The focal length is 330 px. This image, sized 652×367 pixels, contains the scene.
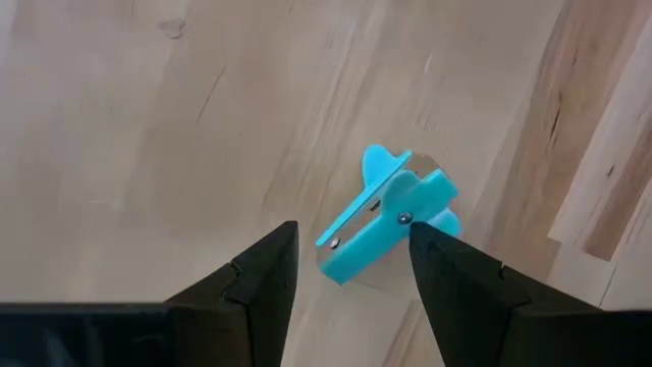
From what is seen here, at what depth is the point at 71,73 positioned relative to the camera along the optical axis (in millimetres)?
103

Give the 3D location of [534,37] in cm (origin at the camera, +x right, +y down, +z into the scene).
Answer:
(8.5, -6.2, 13.5)

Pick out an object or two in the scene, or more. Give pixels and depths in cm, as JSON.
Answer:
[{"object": "light-blue staple remover", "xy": [387, 213], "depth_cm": 11.0}]

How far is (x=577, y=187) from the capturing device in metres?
0.154

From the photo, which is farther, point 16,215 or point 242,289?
point 16,215

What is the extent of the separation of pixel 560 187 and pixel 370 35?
112 millimetres

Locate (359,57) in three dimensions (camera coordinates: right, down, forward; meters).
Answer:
(0.011, -0.048, 0.121)

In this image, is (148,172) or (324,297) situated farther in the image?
(324,297)

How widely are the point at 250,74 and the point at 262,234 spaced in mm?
58

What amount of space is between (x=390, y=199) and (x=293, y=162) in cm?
3.8

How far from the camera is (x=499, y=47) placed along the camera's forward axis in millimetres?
133

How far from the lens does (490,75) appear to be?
0.134m

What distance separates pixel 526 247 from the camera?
153 mm

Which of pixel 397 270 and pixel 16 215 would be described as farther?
pixel 397 270

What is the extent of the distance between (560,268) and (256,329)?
16.2cm

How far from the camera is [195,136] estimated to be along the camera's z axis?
0.114 m

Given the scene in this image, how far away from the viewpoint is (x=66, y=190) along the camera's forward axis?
0.357ft

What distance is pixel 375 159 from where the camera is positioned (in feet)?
0.409
